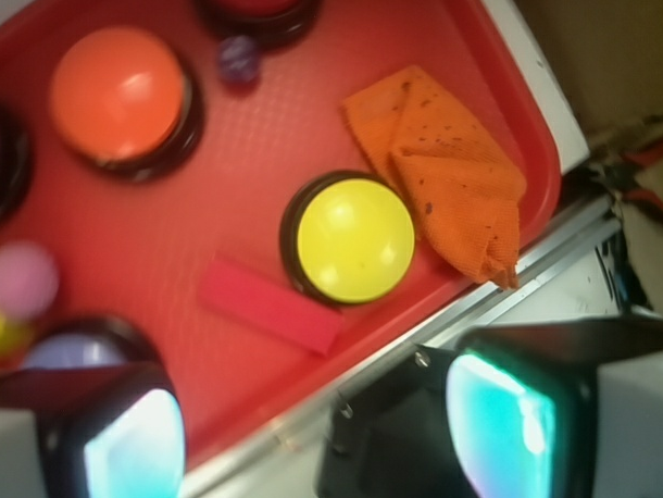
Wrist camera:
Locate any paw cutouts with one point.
I can't tell, because I don't see any paw cutouts.
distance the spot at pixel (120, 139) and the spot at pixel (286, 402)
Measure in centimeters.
It's about 18.8 cm.
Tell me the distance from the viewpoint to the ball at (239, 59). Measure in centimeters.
The camera is 20.6 cm from the ball at (239, 59).
